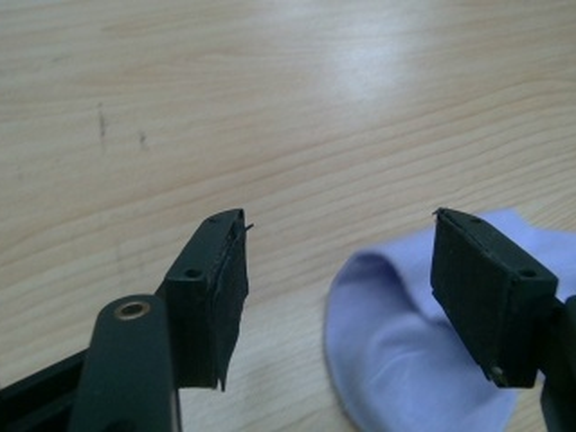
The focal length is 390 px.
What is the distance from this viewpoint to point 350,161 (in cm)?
21.5

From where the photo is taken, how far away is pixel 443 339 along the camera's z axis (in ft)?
0.49

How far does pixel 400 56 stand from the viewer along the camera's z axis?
0.885 feet

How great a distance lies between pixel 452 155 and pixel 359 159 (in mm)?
54

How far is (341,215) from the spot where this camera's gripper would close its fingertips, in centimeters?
8.3

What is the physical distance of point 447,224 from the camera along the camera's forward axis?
94 mm

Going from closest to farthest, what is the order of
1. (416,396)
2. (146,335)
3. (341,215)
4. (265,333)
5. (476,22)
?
1. (146,335)
2. (416,396)
3. (265,333)
4. (341,215)
5. (476,22)

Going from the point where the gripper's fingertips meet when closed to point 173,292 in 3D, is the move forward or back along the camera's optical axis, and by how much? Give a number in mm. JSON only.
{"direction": "back", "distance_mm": 41}

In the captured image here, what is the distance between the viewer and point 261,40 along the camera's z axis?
0.906ft

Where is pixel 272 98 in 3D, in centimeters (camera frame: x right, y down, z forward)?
(-0.9, -7.3, 24.3)

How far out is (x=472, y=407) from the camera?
0.463 ft

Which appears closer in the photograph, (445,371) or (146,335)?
(146,335)

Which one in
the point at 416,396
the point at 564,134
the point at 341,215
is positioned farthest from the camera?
the point at 564,134

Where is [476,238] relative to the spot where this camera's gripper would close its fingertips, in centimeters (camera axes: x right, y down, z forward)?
(2.8, -0.3, -3.0)

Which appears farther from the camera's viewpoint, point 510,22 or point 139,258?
point 510,22

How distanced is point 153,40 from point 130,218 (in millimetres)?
150

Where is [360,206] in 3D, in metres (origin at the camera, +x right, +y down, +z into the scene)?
(0.037, -0.005, 0.199)

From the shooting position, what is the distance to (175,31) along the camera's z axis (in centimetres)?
28.1

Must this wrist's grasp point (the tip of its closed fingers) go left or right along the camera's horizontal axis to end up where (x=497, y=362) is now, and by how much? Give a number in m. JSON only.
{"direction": "right", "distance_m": 0.027}

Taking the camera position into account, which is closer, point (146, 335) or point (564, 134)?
point (146, 335)

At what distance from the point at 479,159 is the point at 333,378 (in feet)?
0.48

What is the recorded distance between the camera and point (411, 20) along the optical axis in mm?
295

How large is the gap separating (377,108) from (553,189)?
0.11 metres

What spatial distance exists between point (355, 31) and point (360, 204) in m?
0.16

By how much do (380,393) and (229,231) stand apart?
3.65 inches

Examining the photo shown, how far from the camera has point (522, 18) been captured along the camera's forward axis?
0.986 feet

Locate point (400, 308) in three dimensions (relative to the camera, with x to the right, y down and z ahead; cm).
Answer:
(4.6, 3.8, 15.7)
